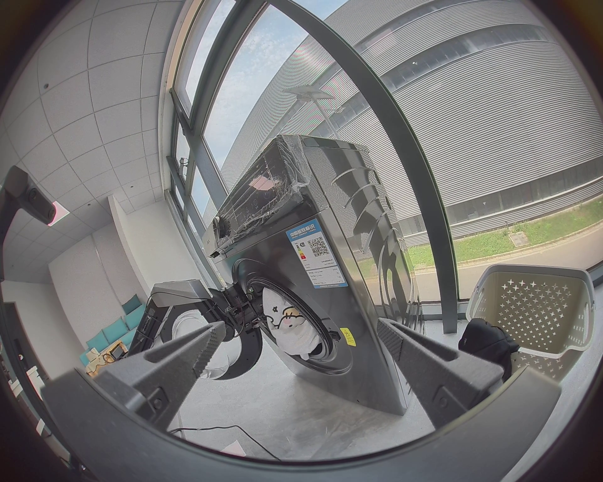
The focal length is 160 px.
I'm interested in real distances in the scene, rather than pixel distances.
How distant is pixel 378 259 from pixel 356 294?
106 mm

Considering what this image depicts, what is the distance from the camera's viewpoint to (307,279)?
0.28 m

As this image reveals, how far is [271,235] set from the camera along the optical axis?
288 mm

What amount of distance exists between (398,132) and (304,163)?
0.38 meters

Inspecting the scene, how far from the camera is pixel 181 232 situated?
141.55 inches

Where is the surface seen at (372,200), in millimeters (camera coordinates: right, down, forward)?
(161, -93, 348)

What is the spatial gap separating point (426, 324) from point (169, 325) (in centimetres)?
115.3

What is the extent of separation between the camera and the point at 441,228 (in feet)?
1.34

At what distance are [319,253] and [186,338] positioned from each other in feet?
0.63

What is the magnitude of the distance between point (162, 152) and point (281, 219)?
11.900 ft

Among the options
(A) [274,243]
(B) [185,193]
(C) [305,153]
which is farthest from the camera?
(B) [185,193]

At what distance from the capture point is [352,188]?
0.957 feet

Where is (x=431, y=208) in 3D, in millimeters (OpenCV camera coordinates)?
(392, -102, 410)

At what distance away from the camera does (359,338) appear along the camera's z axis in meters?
0.27

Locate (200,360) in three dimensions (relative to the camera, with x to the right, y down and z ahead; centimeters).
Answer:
(-5.3, 6.3, 6.5)

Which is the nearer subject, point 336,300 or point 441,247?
point 336,300

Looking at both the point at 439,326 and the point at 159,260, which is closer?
the point at 439,326

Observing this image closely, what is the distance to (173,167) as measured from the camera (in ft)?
8.17

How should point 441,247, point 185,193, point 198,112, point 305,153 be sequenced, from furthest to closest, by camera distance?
1. point 185,193
2. point 198,112
3. point 441,247
4. point 305,153

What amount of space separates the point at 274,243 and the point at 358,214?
15.9cm

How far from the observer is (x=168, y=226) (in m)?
3.47

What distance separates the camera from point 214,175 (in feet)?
4.87

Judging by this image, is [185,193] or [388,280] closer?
[388,280]
